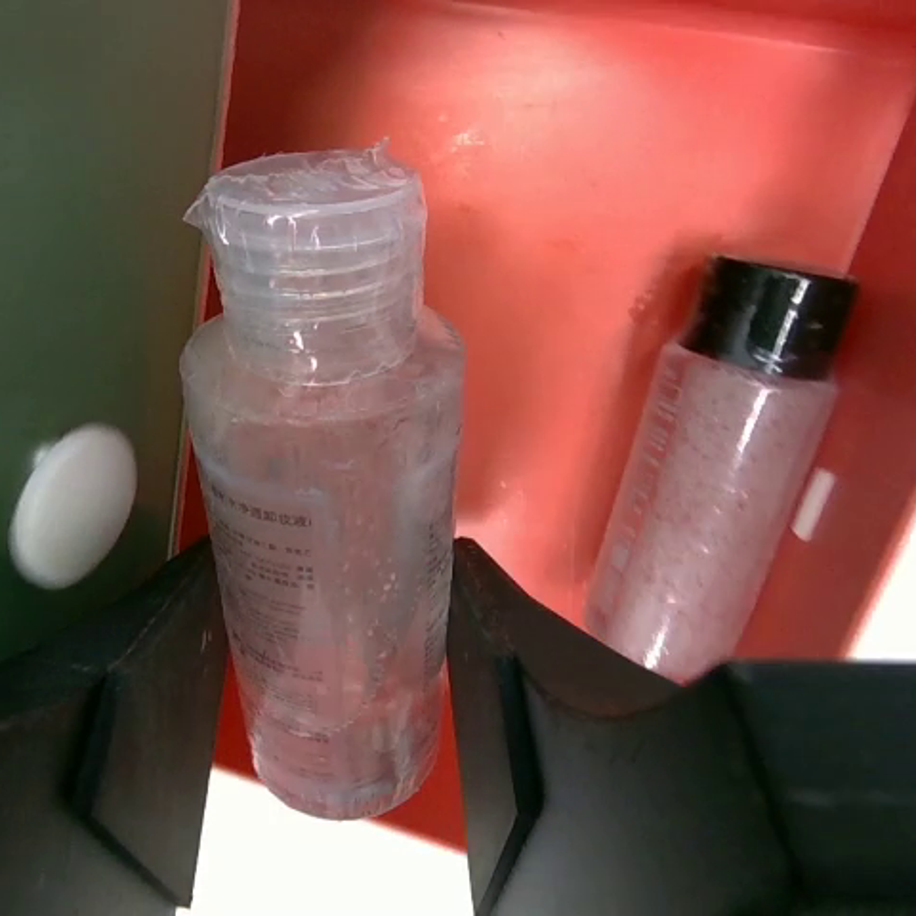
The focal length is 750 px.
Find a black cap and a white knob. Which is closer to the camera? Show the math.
Black cap: pixel (770, 319), depth ≈ 14.1 cm
White knob: pixel (71, 502), depth ≈ 9.7 cm
Depths: 9.7 < 14.1
Closer to the camera: white knob
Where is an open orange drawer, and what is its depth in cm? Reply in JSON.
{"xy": [552, 174], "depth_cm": 16.9}
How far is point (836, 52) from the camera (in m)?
0.147
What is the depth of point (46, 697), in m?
0.070
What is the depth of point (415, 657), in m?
0.130
